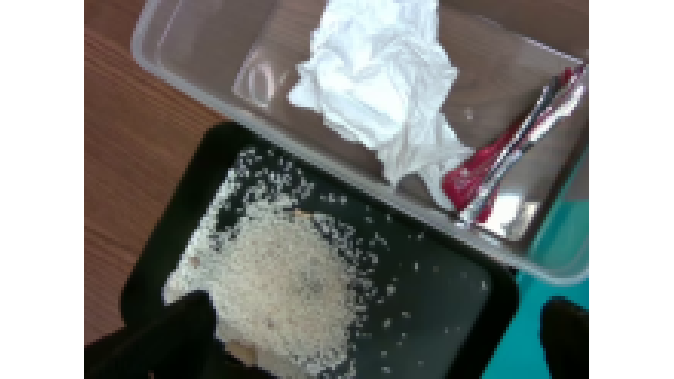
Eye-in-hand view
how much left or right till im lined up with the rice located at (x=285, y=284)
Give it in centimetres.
left by 8.1

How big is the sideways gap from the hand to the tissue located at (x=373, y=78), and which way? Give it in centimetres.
left by 0.4

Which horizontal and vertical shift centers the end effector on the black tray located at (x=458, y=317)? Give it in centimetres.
right by 6.4, down by 14.2

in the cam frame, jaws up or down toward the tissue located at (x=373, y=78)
up

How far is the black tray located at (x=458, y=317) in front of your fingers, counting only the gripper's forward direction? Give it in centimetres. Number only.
13.3

